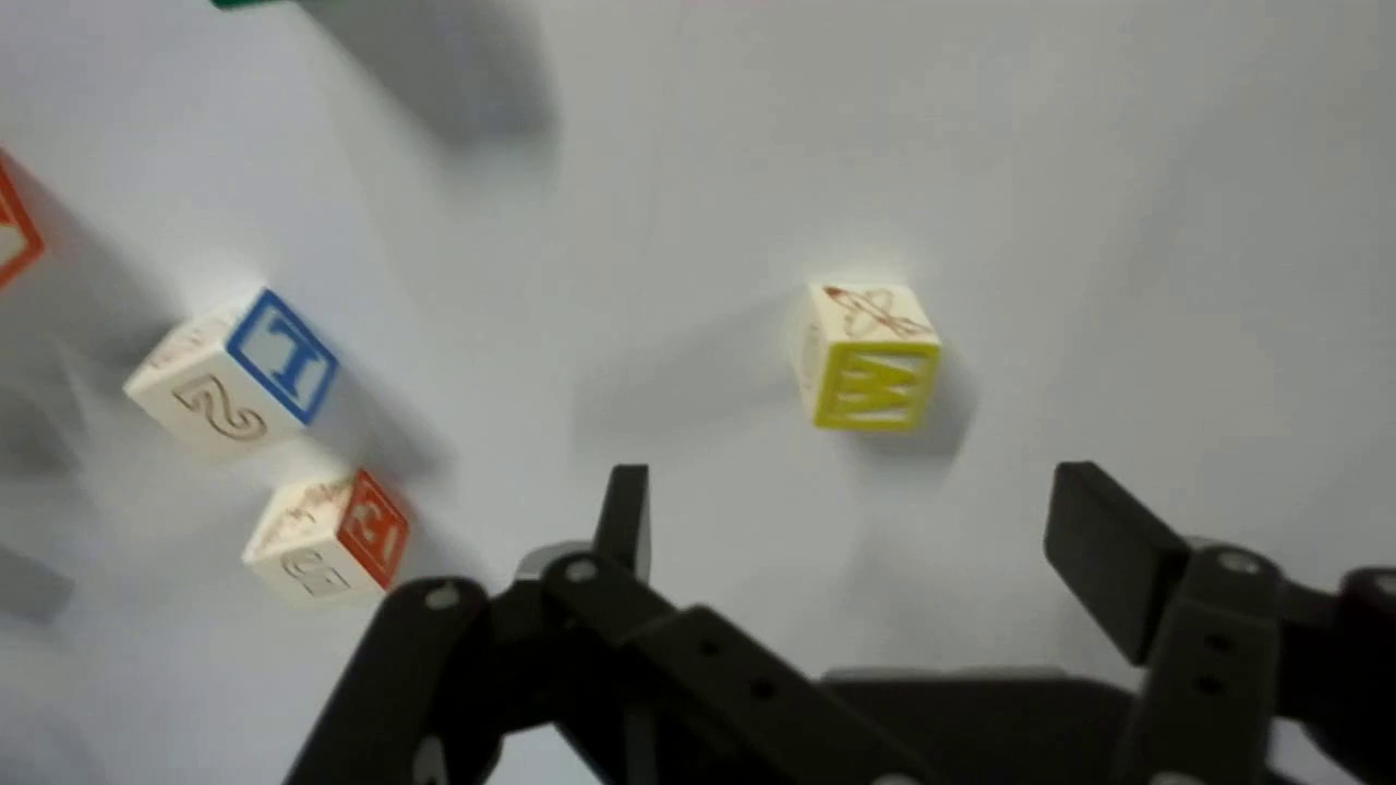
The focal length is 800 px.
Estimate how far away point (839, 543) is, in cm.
30.7
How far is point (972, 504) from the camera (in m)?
0.298
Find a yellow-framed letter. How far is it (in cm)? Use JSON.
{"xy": [877, 364], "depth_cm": 21.5}
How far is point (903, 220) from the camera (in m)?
0.223
